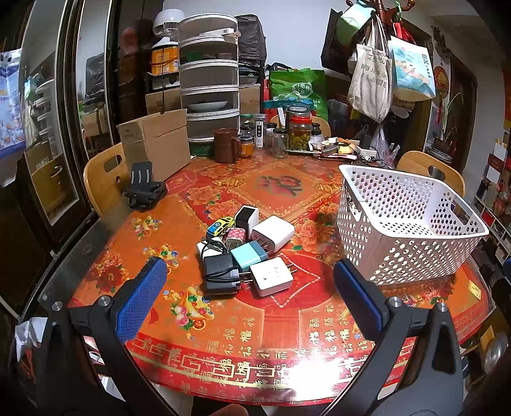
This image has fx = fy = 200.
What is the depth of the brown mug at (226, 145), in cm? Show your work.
Real size ≈ 10.4 cm
Edge pixels: (213, 145), (240, 145)
Size in the image = 240 − 213 = 27 px
Depth = focal length × real size ÷ size in the image = 200 × 10.4 ÷ 27 = 77.0 cm
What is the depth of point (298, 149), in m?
0.826
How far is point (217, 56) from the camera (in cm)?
64.7
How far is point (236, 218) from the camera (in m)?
0.366
